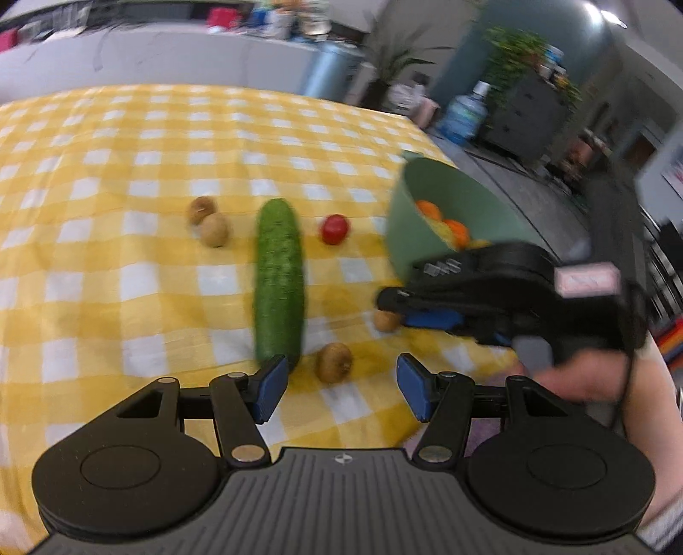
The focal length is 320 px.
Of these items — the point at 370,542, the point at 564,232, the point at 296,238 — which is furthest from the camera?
the point at 564,232

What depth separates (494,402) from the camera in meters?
0.086

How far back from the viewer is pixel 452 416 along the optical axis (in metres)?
0.074

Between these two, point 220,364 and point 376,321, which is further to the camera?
point 376,321

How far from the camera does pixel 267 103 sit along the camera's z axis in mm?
437

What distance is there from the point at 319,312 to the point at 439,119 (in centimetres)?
255.7

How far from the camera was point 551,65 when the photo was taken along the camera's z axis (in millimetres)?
1953

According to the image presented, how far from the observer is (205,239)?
0.742ft

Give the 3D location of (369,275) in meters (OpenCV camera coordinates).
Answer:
(0.024, -0.011, 0.288)

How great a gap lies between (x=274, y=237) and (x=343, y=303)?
0.077 m

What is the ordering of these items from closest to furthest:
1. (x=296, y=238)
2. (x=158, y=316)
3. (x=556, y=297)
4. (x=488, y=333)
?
1. (x=556, y=297)
2. (x=158, y=316)
3. (x=488, y=333)
4. (x=296, y=238)

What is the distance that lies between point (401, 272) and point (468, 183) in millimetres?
164

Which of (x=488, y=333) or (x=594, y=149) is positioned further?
(x=594, y=149)

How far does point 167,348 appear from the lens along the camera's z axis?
175 millimetres

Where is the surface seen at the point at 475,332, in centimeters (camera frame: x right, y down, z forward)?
(9.7, 3.3, 21.8)

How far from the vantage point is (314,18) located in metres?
1.308

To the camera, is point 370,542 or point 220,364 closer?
point 370,542

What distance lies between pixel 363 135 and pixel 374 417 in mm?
450

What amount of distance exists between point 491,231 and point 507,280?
26.8 cm

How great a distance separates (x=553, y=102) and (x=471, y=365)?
329.0 cm

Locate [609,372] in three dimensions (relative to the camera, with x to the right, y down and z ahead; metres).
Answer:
(0.131, 0.042, 0.112)

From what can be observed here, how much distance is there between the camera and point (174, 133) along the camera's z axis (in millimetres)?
306

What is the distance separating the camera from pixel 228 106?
15.28 inches
